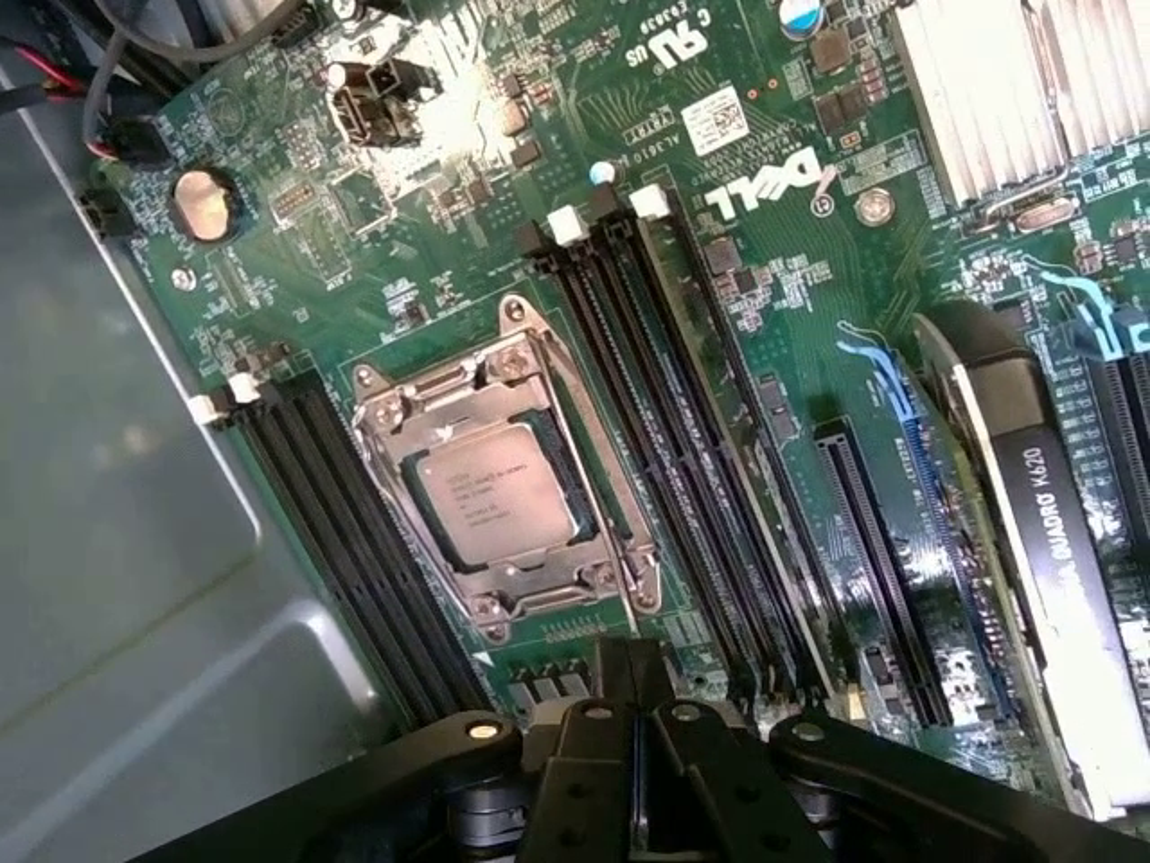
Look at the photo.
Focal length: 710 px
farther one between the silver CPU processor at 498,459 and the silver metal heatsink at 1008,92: silver CPU processor
